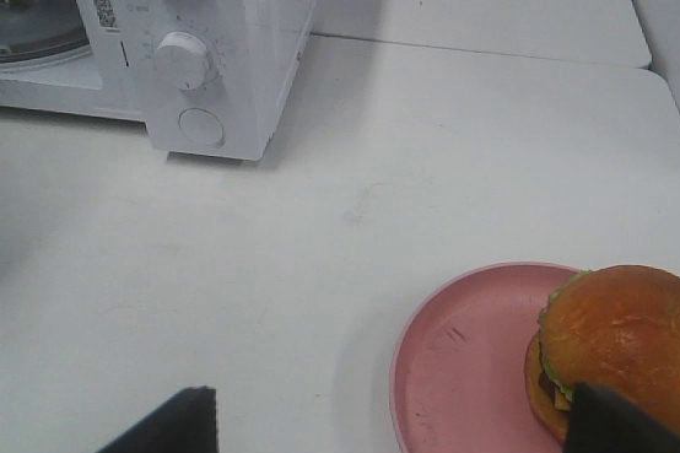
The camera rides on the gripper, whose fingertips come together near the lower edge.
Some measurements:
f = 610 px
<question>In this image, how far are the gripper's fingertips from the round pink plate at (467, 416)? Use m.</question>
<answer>0.280 meters</answer>
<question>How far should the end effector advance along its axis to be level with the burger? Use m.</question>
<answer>0.183 meters</answer>
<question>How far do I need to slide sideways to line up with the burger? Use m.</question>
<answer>right: 0.133 meters</answer>
